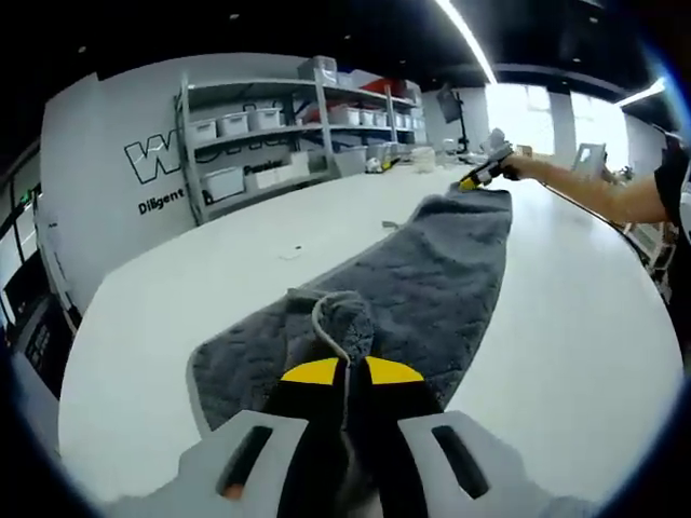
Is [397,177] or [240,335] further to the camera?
[397,177]

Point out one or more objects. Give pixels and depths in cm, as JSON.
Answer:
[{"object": "grey towel", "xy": [420, 281], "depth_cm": 21.9}, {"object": "white table", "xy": [195, 312], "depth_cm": 22.5}]

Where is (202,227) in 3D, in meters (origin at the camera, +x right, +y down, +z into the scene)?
(-0.518, -0.110, 0.679)

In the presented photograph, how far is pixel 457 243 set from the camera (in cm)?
27.6

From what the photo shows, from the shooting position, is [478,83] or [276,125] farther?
[478,83]

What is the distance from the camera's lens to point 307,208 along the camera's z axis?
61.1 centimetres

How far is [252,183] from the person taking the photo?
2.02 m

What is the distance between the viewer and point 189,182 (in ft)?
5.98

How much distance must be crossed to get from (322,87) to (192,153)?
66.36 inches

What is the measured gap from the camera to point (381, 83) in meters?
3.84

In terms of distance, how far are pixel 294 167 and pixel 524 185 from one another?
7.395ft

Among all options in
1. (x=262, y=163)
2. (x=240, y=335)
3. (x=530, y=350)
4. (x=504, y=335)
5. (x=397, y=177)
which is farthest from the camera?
(x=262, y=163)

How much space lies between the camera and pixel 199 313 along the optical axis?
0.728ft

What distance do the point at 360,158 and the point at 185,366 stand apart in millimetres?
2890

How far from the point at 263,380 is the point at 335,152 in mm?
3618

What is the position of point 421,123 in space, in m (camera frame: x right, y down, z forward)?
(1.605, -3.031, 4.321)

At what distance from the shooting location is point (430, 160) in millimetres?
1043

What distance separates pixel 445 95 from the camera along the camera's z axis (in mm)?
1718
